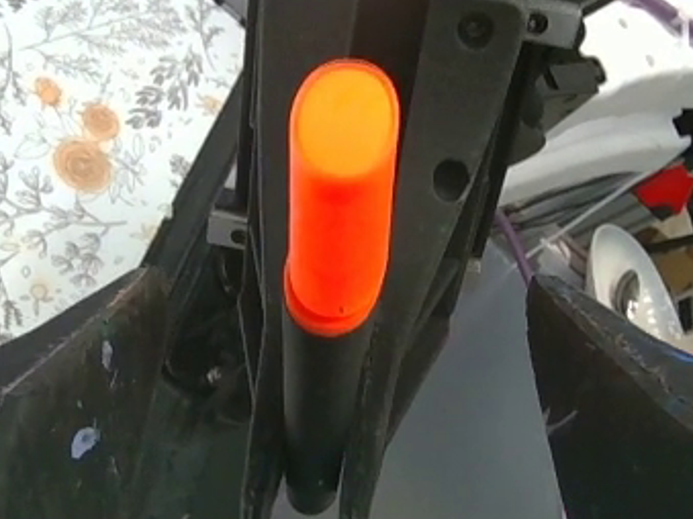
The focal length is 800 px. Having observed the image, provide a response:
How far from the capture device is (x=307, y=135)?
0.355 feet

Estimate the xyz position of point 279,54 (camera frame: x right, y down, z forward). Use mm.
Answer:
(-15, -45, 173)

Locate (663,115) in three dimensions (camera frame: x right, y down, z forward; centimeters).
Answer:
(19.0, -8.6, 47.2)

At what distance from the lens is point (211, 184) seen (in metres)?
0.592

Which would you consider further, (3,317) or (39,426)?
(3,317)

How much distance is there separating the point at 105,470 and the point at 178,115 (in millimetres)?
507

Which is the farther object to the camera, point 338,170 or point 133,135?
point 133,135

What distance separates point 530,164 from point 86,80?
1.010 ft

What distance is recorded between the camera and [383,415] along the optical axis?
0.170m

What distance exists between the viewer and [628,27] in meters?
0.362

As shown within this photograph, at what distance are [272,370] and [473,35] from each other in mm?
83

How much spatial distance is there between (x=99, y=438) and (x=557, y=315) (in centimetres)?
7.1

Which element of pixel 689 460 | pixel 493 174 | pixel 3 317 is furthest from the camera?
pixel 3 317

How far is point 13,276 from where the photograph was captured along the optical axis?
45.9 centimetres

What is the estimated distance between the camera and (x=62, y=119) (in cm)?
52.4

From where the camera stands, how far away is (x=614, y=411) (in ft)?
0.332

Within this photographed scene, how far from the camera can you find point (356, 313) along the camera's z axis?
0.442 ft

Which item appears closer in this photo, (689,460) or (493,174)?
(689,460)

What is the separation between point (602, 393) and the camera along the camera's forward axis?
0.106 metres

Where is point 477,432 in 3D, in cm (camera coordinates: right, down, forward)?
(10.9, 14.2, 68.0)

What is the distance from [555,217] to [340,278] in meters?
0.716

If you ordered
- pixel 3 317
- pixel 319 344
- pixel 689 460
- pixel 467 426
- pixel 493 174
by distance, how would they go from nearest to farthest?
pixel 689 460 < pixel 319 344 < pixel 493 174 < pixel 3 317 < pixel 467 426

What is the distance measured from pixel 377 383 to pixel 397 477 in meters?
0.450
